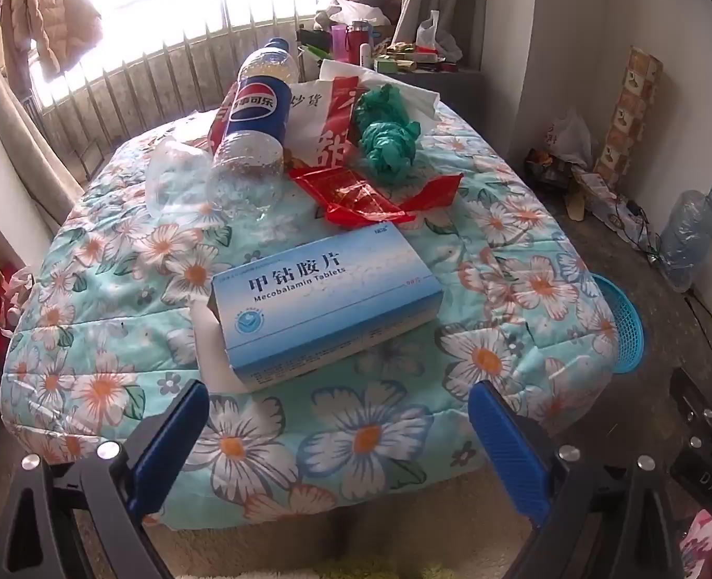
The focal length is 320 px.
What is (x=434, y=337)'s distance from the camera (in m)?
0.204

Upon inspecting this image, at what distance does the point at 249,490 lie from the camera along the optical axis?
0.456ft

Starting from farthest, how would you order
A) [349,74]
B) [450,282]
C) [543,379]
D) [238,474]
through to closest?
[349,74] → [450,282] → [543,379] → [238,474]

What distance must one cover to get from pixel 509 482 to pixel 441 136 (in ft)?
1.431

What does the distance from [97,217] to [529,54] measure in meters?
1.438

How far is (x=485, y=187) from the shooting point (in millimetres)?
327

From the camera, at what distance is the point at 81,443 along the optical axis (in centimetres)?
14.1

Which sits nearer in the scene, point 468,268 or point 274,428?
point 274,428

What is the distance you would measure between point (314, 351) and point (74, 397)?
0.196 metres

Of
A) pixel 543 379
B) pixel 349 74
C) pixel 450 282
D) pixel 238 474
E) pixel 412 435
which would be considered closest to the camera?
pixel 238 474

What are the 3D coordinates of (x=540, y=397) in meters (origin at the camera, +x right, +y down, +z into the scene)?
(0.124, 0.070, 0.179)

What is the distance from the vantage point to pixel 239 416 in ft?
0.533

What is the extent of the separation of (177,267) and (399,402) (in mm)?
201

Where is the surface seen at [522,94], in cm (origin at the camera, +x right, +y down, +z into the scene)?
(70.3, -80.5, 101.3)

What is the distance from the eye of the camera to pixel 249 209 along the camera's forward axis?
0.896 ft

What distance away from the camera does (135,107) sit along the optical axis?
1.554 m

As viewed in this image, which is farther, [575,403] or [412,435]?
[575,403]

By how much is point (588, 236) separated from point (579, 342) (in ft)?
3.640

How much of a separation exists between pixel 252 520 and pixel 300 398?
0.082 meters

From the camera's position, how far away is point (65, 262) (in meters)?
0.247

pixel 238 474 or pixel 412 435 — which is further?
pixel 412 435

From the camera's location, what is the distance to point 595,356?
7.83 inches

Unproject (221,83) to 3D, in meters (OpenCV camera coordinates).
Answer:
(-0.900, -1.437, 1.737)
